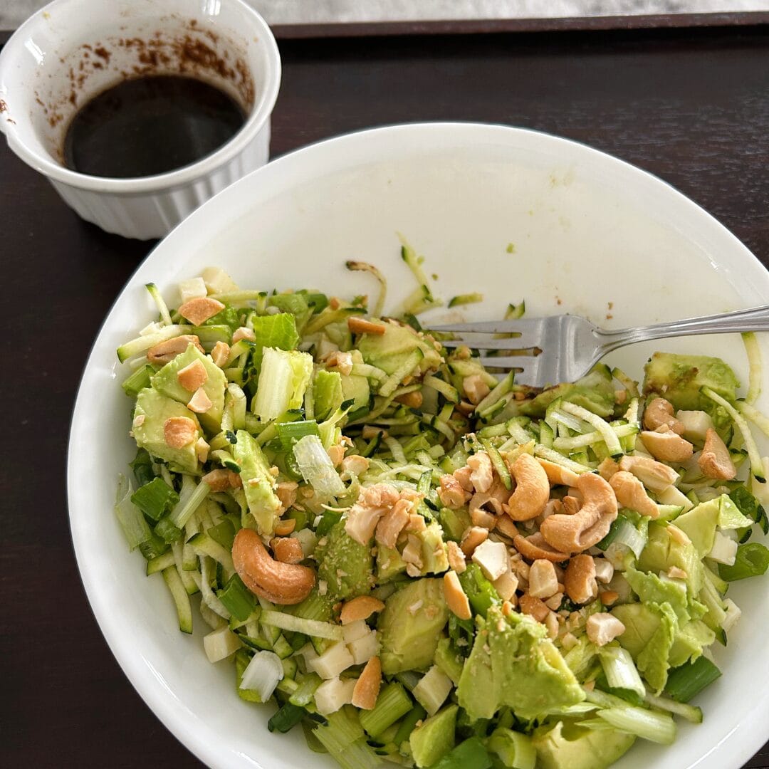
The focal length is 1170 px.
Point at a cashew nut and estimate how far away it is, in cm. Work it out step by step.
Position in the image: (269, 571)
Edges: (232, 544), (305, 597)
Size in pixels = √((305 - 232)² + (597 - 544)²) = 90 px
True size ≈ 2.6 cm
Distance from the camera = focal length · true size / size in pixels = 1170 · 2.6 / 90 = 33.8 cm
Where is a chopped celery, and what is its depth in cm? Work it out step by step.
Position in the image: (386, 709)
Edges: (366, 730), (405, 690)
Size in pixels = √((405 - 366)² + (730 - 690)²) = 56 px
True size ≈ 1.6 cm
Distance from the camera = focal length · true size / size in pixels = 1170 · 1.6 / 56 = 33.4 cm
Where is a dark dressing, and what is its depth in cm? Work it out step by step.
Position in the image: (150, 126)
Edges: (64, 146), (241, 107)
Size in pixels = √((241 - 64)² + (146 - 107)²) = 181 px
True size ≈ 6.8 cm
Distance from the camera = focal length · true size / size in pixels = 1170 · 6.8 / 181 = 44.0 cm
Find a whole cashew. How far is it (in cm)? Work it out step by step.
Position in the image: (583, 519)
Edges: (555, 549), (609, 486)
Size in pixels = √((609 - 555)² + (549 - 486)²) = 83 px
True size ≈ 2.4 cm
Distance from the camera = focal length · true size / size in pixels = 1170 · 2.4 / 83 = 33.8 cm
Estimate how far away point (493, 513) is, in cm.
34.8
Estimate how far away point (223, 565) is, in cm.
34.9
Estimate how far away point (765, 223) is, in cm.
44.9
